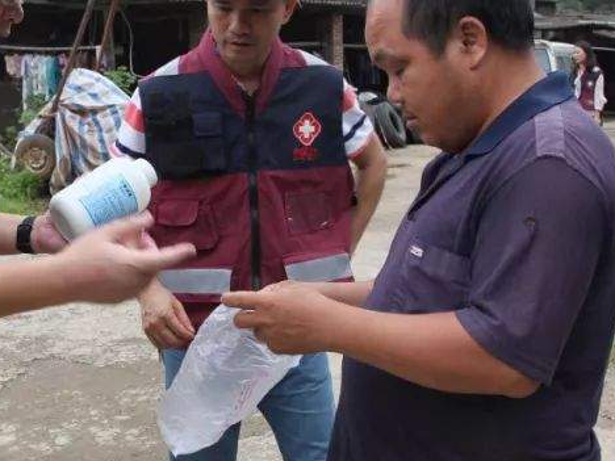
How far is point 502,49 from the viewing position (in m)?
1.50

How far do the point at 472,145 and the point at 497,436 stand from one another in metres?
0.45

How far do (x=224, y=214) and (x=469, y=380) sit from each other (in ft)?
3.57

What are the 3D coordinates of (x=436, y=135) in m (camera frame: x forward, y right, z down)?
(1.57, 0.21, -0.16)

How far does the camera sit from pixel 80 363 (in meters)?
4.82

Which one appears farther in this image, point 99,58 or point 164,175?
point 99,58

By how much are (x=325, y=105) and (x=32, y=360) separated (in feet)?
9.90

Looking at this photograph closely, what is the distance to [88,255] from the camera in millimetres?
1401

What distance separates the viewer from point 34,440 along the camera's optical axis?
12.6 feet

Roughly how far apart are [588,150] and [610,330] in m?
0.30

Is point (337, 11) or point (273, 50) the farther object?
point (337, 11)

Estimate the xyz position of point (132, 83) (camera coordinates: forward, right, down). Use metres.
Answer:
(11.01, -2.11, -1.78)

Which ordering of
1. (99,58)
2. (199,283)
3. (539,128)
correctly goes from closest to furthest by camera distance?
1. (539,128)
2. (199,283)
3. (99,58)

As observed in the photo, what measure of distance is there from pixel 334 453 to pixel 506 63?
748 millimetres

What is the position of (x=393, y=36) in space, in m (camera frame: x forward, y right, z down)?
(1.48, 0.13, -0.30)

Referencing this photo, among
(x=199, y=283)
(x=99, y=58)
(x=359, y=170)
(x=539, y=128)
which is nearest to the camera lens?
(x=539, y=128)

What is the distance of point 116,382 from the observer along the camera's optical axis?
453cm

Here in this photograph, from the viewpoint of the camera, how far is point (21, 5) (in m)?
1.69

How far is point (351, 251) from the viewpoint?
2624 mm

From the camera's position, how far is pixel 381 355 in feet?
4.73

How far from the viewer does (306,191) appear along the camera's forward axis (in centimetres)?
242

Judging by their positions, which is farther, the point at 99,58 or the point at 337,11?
the point at 337,11

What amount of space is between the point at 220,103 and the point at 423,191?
874mm
